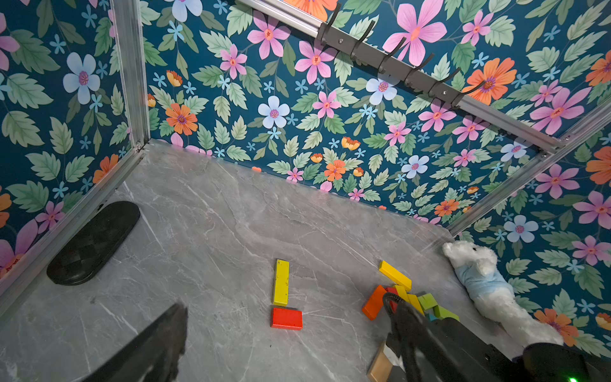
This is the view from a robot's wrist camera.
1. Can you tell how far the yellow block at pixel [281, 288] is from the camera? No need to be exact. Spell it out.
Seventeen inches
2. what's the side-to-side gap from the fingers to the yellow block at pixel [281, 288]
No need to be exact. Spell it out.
One inch to the left
